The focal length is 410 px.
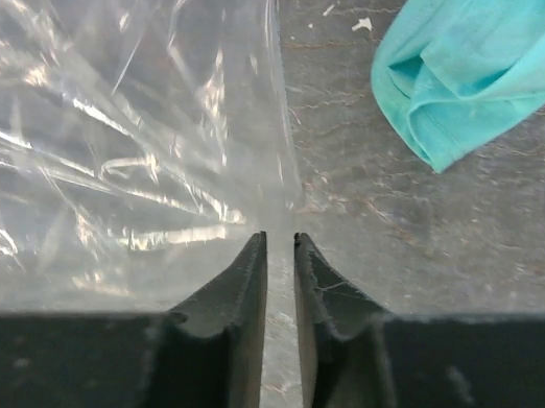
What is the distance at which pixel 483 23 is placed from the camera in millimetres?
188

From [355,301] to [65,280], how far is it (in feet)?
0.96

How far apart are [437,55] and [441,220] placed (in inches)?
3.57

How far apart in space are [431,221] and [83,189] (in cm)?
24.2

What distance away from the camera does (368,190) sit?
0.24 metres

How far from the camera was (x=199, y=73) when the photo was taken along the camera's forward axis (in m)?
0.27

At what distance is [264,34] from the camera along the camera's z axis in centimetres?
24.6

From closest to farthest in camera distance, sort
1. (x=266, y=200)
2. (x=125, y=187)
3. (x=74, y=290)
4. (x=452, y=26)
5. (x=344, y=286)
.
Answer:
(x=344, y=286), (x=452, y=26), (x=266, y=200), (x=125, y=187), (x=74, y=290)

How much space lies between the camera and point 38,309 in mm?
333

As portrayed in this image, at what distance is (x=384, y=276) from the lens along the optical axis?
9.40 inches

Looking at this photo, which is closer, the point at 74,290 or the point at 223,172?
the point at 223,172

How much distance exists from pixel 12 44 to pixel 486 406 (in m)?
0.39

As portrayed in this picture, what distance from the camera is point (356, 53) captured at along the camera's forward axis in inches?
9.01

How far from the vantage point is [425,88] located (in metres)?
0.20

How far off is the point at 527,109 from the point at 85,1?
294 millimetres

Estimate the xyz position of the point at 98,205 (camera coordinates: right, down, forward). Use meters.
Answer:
(-0.126, 0.001, 0.300)

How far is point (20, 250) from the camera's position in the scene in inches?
12.90

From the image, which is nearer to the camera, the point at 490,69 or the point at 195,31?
the point at 490,69

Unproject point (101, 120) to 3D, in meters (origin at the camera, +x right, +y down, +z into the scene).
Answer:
(-0.122, -0.060, 0.293)

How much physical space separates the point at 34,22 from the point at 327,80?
0.764 feet

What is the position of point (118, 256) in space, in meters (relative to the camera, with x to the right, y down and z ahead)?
(-0.112, 0.038, 0.300)

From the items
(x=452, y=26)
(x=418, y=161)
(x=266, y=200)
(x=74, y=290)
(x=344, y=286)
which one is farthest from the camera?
(x=74, y=290)
